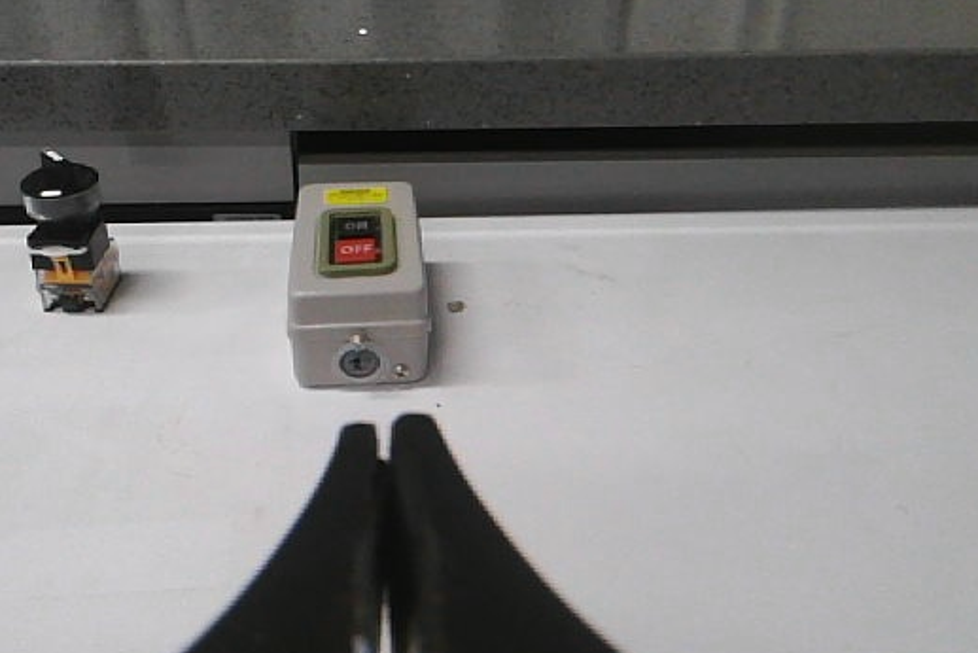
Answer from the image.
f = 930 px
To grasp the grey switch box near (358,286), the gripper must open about 2.2 inches.
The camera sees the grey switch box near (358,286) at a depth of 14.8 inches.
